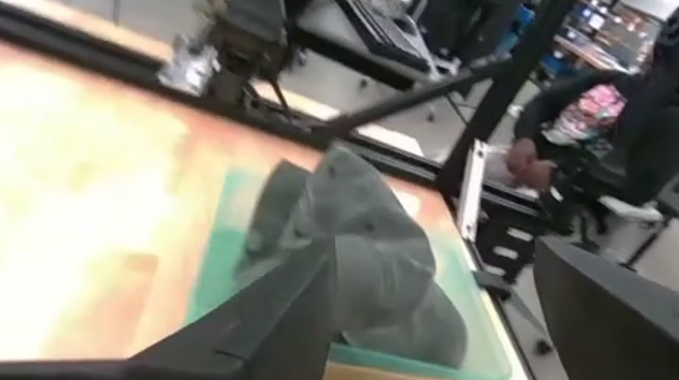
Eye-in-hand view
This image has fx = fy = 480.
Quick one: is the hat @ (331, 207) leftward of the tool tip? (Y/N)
Y

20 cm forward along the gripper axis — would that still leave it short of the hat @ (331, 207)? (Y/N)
Y

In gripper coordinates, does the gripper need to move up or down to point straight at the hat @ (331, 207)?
down

